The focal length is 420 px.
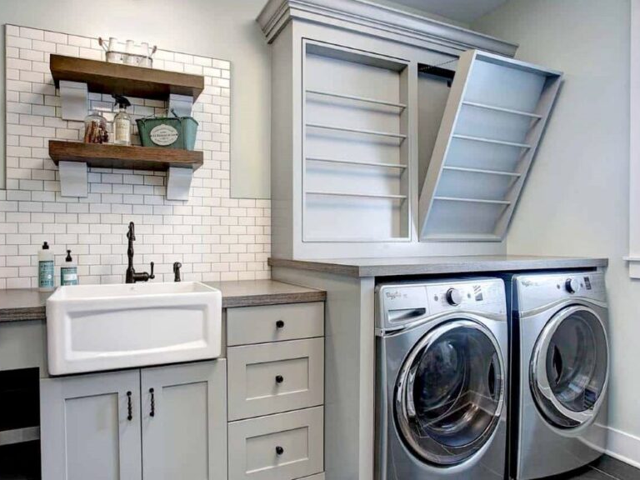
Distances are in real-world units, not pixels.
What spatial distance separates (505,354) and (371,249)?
0.91 meters

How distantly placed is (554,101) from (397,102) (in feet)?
3.01

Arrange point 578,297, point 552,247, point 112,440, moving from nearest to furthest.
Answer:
point 112,440, point 578,297, point 552,247

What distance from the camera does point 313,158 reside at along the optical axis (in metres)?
2.37

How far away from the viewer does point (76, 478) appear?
1.49m

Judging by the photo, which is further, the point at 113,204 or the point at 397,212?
the point at 397,212

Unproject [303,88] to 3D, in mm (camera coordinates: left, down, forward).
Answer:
(94, -817, 2296)

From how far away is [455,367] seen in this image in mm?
1946

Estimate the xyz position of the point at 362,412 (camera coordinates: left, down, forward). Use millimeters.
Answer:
(-165, 682, 1706)

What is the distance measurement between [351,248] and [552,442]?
52.5 inches

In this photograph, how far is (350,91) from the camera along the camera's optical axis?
2557 mm

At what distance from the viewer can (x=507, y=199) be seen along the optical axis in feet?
9.61

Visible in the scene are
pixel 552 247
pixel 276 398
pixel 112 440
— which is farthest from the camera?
pixel 552 247

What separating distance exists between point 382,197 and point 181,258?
123 centimetres

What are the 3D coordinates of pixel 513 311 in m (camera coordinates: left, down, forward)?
(-0.88, 0.33, 2.05)

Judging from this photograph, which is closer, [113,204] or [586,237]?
[113,204]

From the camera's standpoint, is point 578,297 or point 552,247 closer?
point 578,297

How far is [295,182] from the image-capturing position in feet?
7.53

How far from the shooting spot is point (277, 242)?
2.46m

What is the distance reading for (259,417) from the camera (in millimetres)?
1807

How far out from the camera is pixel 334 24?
7.68ft

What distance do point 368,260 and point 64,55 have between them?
1848mm

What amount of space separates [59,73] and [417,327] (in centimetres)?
195
